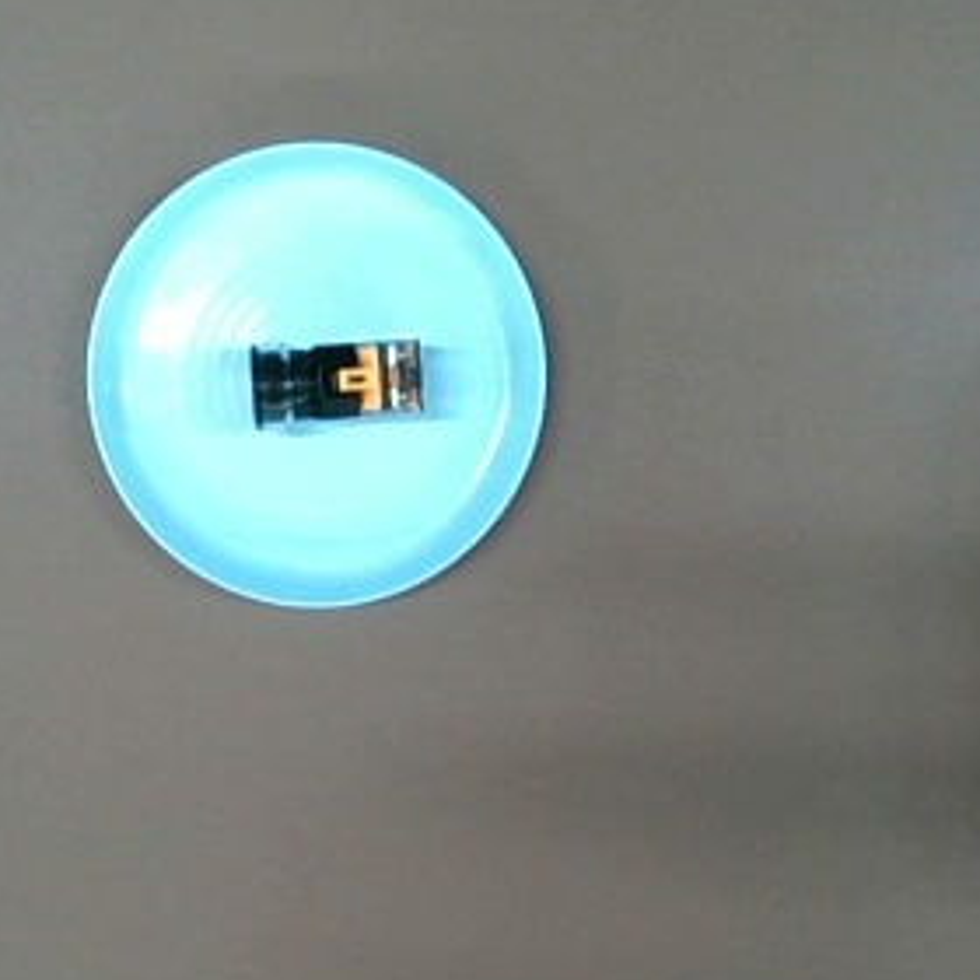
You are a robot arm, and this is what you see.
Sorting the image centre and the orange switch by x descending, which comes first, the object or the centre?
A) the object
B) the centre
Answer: B
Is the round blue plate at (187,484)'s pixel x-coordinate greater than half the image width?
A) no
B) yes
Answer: A
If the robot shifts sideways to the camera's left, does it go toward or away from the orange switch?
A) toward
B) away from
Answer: A
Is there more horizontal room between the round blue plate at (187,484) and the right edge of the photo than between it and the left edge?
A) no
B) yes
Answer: B
